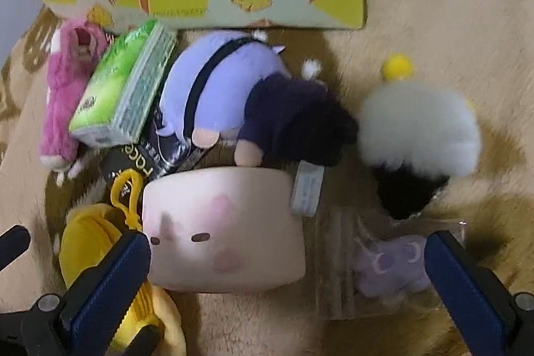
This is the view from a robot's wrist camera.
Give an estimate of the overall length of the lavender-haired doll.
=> Around 10.2 cm long.
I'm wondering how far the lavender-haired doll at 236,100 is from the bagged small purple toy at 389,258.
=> About 10.4 cm.
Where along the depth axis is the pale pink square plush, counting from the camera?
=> Maybe 12.1 cm.
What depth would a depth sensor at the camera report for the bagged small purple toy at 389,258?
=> About 14.4 cm.
